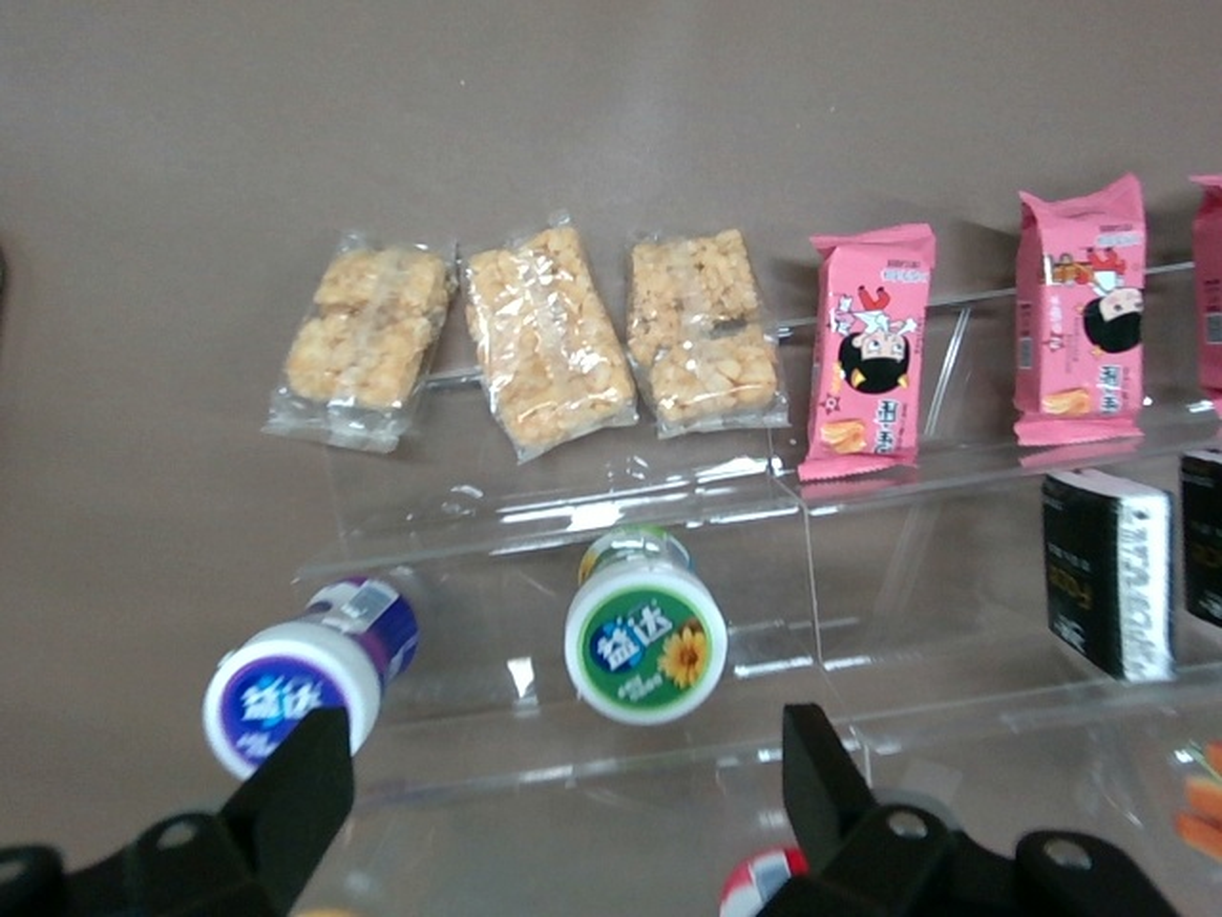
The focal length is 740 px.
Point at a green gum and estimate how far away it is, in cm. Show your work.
Pixel: (648, 639)
Edges: (566, 625), (724, 625)
Apparent size = 724 − 566 = 158 px
True size ≈ 5.4 cm
Depth = focal length × true size / apparent size = 740 × 5.4 / 158 = 25.3 cm
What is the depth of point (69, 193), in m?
0.40
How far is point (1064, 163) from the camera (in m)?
0.40
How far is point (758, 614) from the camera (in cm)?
41.6
